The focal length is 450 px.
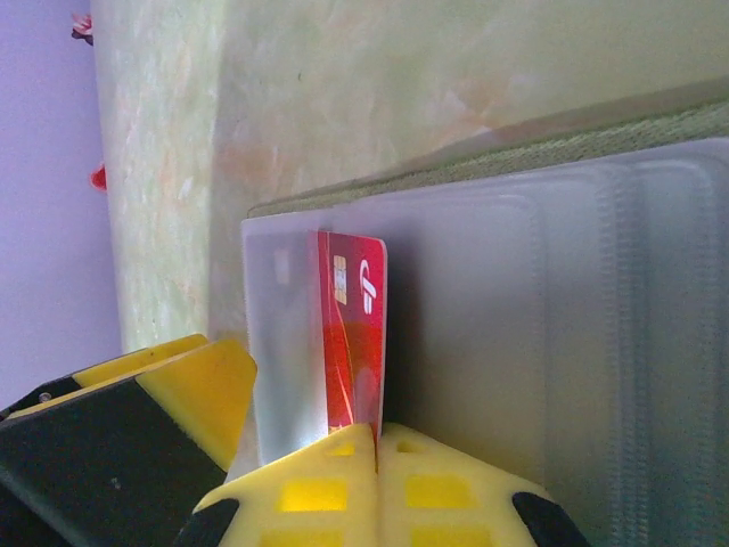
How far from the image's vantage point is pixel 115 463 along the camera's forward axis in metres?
0.107

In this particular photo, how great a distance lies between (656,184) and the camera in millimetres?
62

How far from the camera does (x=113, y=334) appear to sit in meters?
0.572

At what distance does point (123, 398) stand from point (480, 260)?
9.2 centimetres

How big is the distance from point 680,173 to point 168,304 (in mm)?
303

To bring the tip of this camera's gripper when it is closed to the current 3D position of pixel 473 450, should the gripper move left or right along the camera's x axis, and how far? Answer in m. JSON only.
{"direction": "right", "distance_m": 0.020}

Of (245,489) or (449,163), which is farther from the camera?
(449,163)

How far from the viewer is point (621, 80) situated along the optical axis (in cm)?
6.5

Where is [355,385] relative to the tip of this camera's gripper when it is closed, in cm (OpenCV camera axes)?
(-0.5, -1.0, 1.2)

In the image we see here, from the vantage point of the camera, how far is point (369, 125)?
112 millimetres

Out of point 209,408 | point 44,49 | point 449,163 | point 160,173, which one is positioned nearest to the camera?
point 449,163

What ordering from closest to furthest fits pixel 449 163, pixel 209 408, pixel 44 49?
1. pixel 449 163
2. pixel 209 408
3. pixel 44 49

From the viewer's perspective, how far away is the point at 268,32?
151 mm

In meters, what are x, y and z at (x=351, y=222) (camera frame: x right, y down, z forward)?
(-0.004, -0.014, 0.121)

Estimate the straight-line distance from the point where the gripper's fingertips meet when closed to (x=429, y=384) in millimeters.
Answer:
18

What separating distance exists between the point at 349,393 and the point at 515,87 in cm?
7.7

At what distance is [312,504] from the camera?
0.231 feet

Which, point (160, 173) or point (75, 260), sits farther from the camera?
point (75, 260)

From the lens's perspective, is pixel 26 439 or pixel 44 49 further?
pixel 44 49

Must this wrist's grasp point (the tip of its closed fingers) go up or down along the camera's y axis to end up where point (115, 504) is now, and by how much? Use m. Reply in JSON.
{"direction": "down", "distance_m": 0.019}

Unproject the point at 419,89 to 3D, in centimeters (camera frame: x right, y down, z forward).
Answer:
(1.1, -4.1, 9.7)

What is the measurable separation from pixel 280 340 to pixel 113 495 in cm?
7.0

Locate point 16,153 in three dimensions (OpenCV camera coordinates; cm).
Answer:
(-39.7, -13.7, 49.6)

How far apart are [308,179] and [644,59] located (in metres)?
0.095

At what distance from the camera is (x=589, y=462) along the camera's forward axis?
7.2 cm

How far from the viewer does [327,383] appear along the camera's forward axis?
12.7 cm

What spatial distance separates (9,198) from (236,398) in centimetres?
53.0
